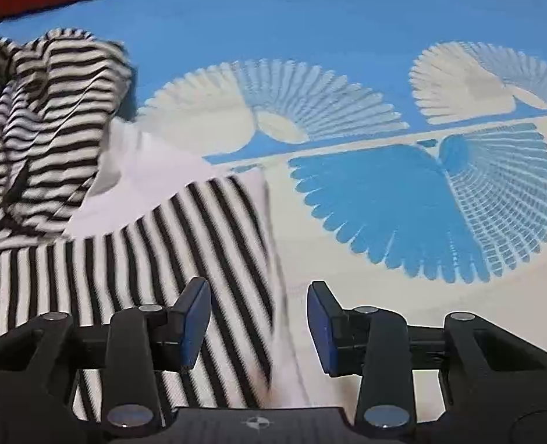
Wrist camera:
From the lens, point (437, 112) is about 16.6 inches away.
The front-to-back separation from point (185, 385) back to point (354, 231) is 3.5 inches.
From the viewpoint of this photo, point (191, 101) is 17.3 inches away.
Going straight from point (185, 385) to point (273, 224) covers 5.8 inches.
